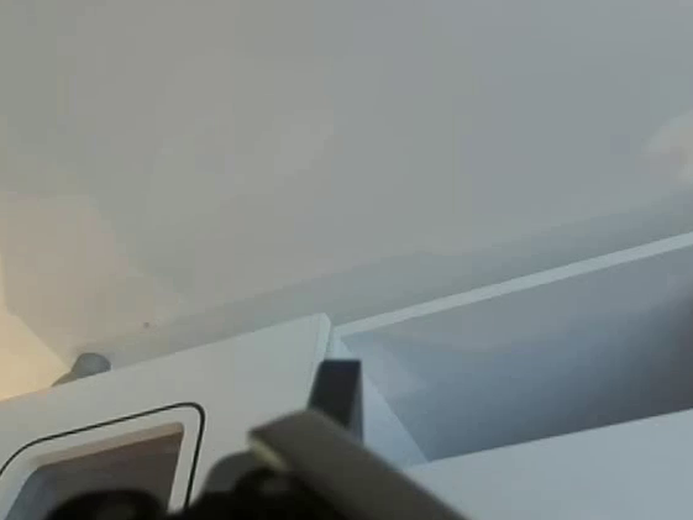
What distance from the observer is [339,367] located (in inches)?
5.83

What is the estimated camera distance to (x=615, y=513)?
32.6 centimetres

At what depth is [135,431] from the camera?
0.488 metres

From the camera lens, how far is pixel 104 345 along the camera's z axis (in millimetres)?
626

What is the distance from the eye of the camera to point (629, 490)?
1.080 feet

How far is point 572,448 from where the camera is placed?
0.359 meters

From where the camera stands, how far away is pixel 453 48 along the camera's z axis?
43.9 cm

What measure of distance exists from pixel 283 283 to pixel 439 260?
0.099 m

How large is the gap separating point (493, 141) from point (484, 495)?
0.624ft

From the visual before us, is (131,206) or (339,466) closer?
(339,466)

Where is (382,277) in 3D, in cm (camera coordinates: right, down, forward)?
(2.2, 1.0, 54.7)

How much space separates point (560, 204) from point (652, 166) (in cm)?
5.4

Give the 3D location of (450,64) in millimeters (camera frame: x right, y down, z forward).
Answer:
(52, -97, 446)

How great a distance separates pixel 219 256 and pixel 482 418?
18.4 cm

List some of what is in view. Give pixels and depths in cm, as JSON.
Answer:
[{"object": "open shelf", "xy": [618, 351], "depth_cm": 46.4}]

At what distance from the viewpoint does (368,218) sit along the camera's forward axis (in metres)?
0.519

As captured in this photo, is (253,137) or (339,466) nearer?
(339,466)

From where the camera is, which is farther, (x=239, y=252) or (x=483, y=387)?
(x=239, y=252)
